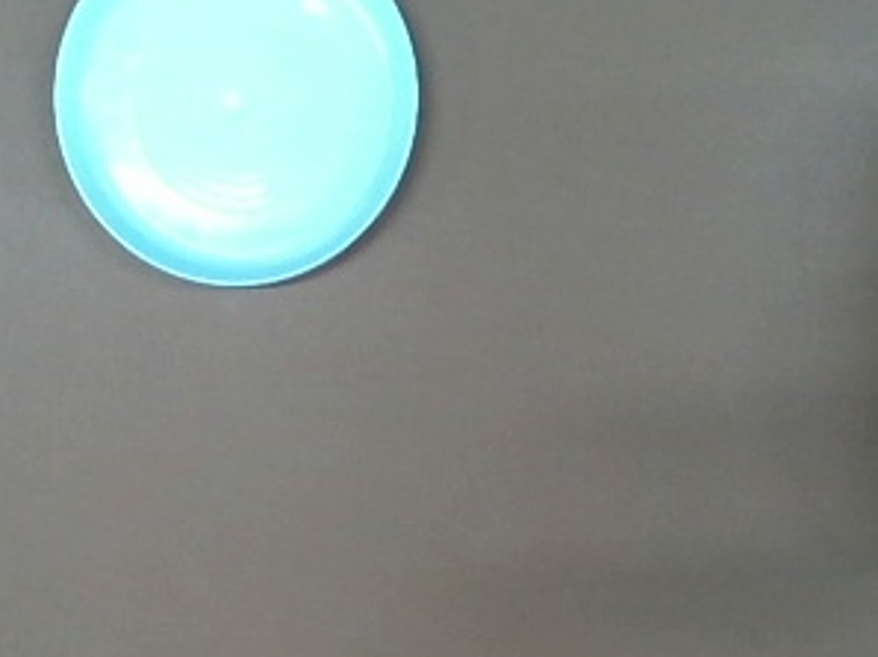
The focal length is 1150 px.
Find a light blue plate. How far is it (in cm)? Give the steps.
Position in the image: (240, 75)
Edge pixels: (54, 95), (416, 95)
Apparent span = 416 - 54 = 362 px
Actual span: about 18.5 cm
Depth = focal length * actual span / apparent span = 1150 * 18.5 / 362 = 58.8 cm
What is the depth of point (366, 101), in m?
0.580
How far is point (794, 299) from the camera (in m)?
0.594
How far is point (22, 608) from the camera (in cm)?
64.3
